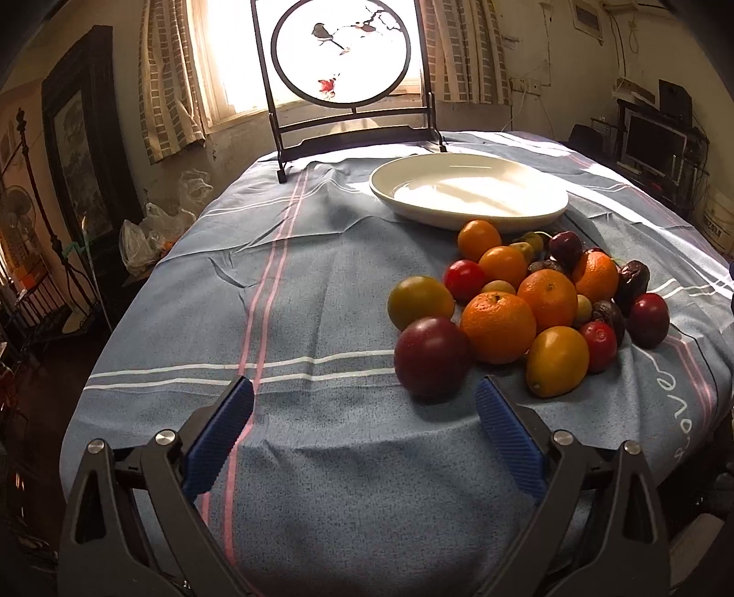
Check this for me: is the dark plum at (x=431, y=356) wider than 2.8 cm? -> Yes.
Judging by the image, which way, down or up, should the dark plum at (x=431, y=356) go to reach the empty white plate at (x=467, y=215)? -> up
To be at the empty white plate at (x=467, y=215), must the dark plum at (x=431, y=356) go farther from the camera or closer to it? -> farther
